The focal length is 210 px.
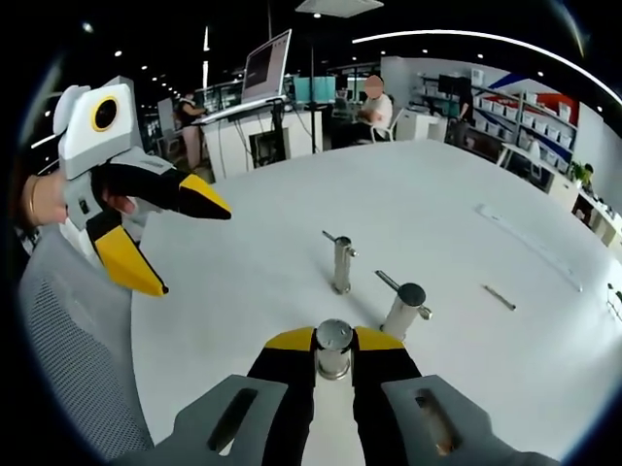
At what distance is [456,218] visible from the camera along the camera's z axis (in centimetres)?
29.6

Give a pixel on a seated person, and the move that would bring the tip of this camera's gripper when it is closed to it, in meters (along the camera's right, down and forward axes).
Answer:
[374, 102], offset (0.582, -1.641, 1.859)

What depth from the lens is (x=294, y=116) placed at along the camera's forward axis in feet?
5.725

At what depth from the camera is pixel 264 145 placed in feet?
7.780

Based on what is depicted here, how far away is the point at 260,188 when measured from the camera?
1.273 feet

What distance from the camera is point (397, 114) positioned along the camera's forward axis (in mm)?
2157

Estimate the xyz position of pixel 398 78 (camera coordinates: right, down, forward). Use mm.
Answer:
(1980, -4242, 3999)

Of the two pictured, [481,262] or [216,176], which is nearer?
[481,262]

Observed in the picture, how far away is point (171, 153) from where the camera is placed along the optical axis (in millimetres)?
3264

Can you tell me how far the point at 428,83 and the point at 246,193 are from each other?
223.13 inches

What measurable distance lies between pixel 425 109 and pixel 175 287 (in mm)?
5137

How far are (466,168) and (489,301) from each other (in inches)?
21.11

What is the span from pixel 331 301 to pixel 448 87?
4188mm

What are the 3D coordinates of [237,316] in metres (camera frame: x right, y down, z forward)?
(-0.083, 0.076, 0.175)

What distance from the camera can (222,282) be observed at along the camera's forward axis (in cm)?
20.9

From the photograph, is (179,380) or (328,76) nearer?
(179,380)

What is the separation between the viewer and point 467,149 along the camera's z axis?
145.27 inches

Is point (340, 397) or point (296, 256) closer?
point (340, 397)
